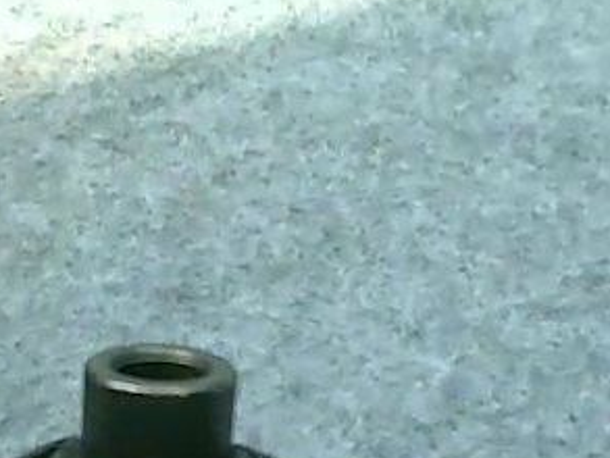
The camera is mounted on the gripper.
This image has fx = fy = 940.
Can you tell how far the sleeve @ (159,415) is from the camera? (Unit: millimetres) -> approximately 103 millimetres
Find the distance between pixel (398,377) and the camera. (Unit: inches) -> approximately 6.7 inches
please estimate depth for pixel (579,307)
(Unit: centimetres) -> approximately 18.0 centimetres
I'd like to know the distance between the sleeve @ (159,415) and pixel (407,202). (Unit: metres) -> approximately 0.095 metres
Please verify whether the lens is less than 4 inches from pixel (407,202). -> no
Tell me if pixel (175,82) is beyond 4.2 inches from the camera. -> yes
